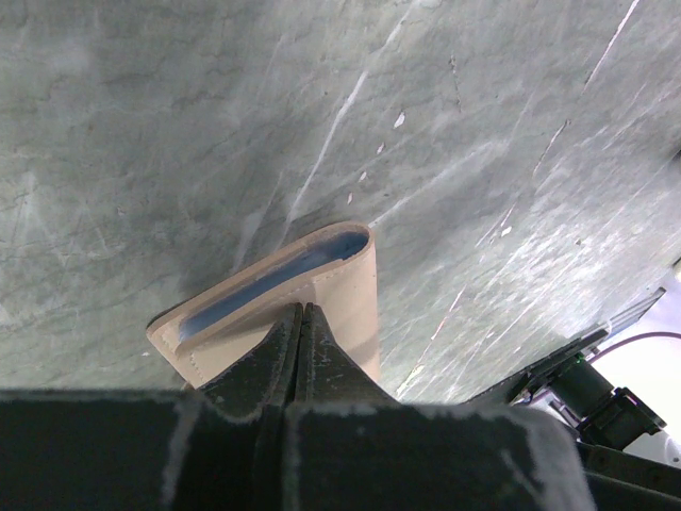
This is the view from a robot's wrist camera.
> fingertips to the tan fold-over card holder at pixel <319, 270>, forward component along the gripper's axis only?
Approximately 0.008 metres.
